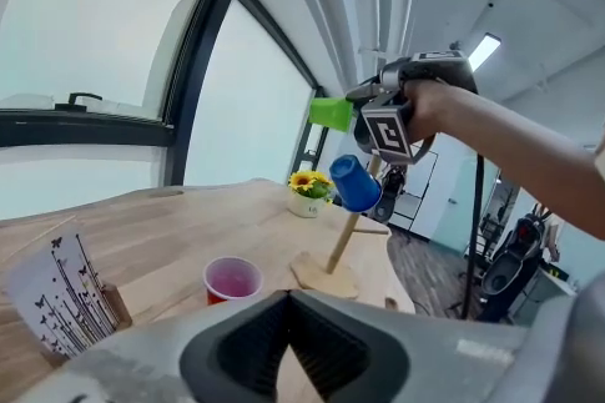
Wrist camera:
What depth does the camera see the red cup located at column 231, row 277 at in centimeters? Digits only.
24.6
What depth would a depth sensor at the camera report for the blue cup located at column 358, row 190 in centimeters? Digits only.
27.1
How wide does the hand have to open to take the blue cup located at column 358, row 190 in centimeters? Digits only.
5.2
